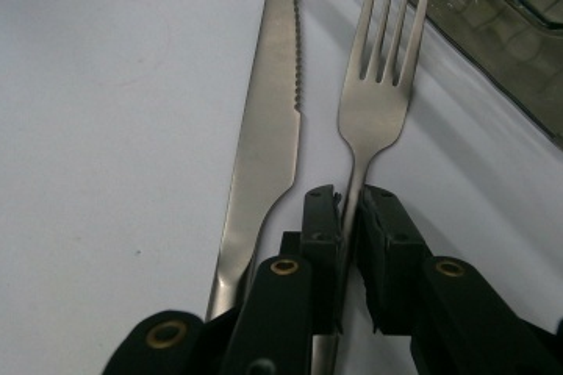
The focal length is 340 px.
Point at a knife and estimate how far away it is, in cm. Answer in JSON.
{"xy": [265, 160], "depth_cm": 11.7}
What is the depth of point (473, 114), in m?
0.12
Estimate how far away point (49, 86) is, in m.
0.13
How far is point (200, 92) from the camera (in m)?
0.13
